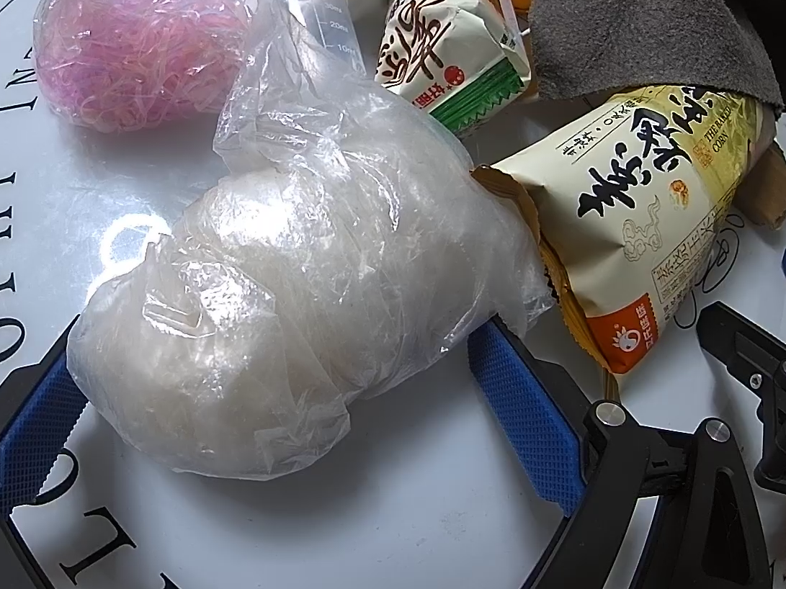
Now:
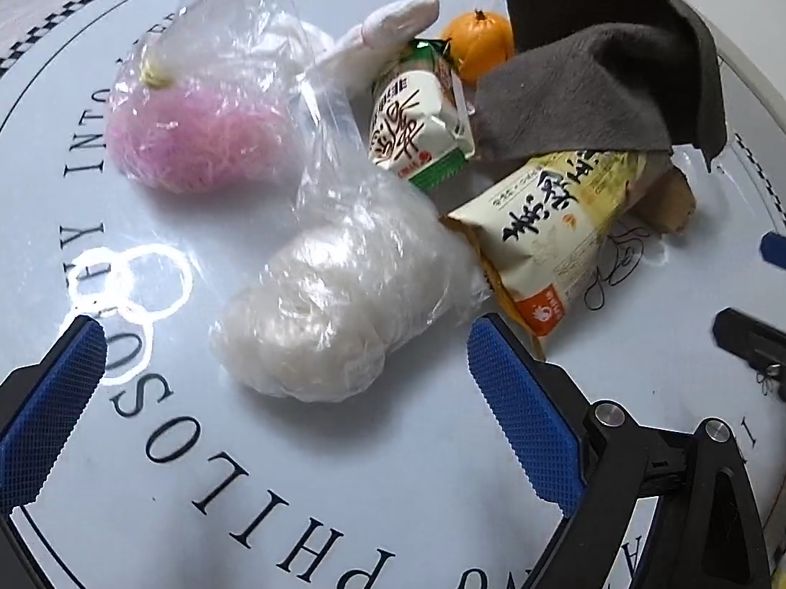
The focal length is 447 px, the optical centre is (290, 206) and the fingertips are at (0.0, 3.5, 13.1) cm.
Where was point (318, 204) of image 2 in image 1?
[256, 133]
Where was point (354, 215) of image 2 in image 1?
[313, 153]
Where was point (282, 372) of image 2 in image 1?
[149, 424]
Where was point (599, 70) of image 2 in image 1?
out of view
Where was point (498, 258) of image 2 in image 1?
[567, 245]
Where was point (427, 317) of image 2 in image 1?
[441, 342]
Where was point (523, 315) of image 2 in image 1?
[597, 340]
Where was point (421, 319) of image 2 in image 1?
[428, 345]
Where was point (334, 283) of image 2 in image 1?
[252, 273]
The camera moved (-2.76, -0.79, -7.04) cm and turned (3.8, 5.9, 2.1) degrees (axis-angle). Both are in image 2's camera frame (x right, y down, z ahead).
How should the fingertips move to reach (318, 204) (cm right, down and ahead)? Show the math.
Same point in image 1: (256, 133)
Lens distortion: small
Corrected for the turn = (256, 133) rotated by (-3.8, -5.9, -2.1) degrees = (208, 165)
Shift in x = 208 - 318 = -110 px
Pixels from centre = 208 - 290 = -82 px
Depth = (focal length * move right - pixels from centre * move ahead) / shift = (447 * (-2.76) - (-82) * (-7.04)) / (-110) = (-1233.72 - 577.28) / (-110) = -1811 / (-110) = 16.5 cm
Right of the camera = (x - centre x) * depth / focal length = (318 - 290) * 16.5 / 447 = 1.0 cm
Down from the camera = (y - centre y) * depth / focal length = (204 - 206) * 16.5 / 447 = -0.1 cm
From the fingertips = (right, down, depth) - fingertips = (1.0, -0.1, 16.5) - (0.0, 3.5, 13.1) = (1.0, -3.6, 3.4) cm
Between the fingers? no
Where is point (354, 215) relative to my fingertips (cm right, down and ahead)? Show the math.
Same point in image 1: (313, 153)
Lens distortion: small
Corrected for the turn = (313, 153) rotated by (-3.8, -5.9, -2.1) degrees = (266, 183)
Shift in x = 266 - 354 = -88 px
Pixels from centre = 266 - 290 = -24 px
Depth = (focal length * move right - pixels from centre * move ahead) / shift = (447 * (-2.76) - (-24) * (-7.04)) / (-88) = (-1233.72 - 168.96) / (-88) = -1402.68 / (-88) = 15.9 cm
Right of the camera = (x - centre x) * depth / focal length = (354 - 290) * 15.9 / 447 = 2.3 cm
Down from the camera = (y - centre y) * depth / focal length = (215 - 206) * 15.9 / 447 = 0.3 cm
From the fingertips = (right, down, depth) - fingertips = (2.3, 0.3, 15.9) - (0.0, 3.5, 13.1) = (2.3, -3.2, 2.8) cm
Between the fingers? no
